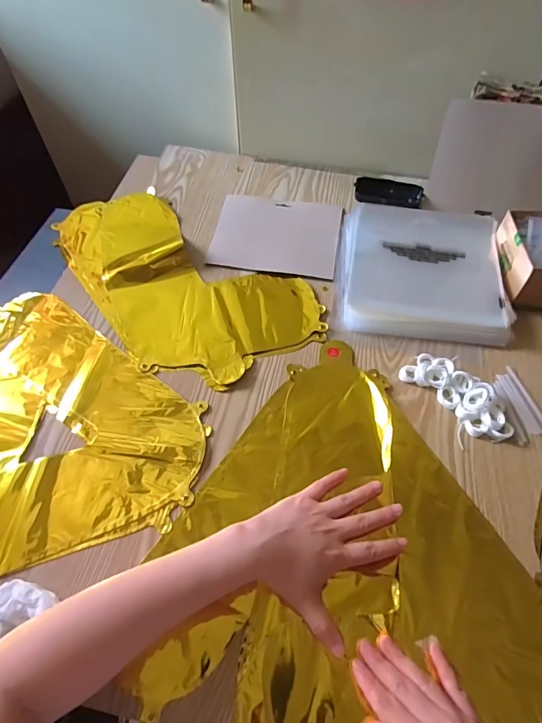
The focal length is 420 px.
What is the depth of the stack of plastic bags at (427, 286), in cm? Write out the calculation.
Endpoints: (340, 315), (515, 316)
Actual span ≈ 24.7 cm
Apparent span = √((515 - 340)² + (316 - 315)²) = 175 px
Distance = focal length · actual span / apparent span = 420 · 24.7 / 175 = 59.3 cm
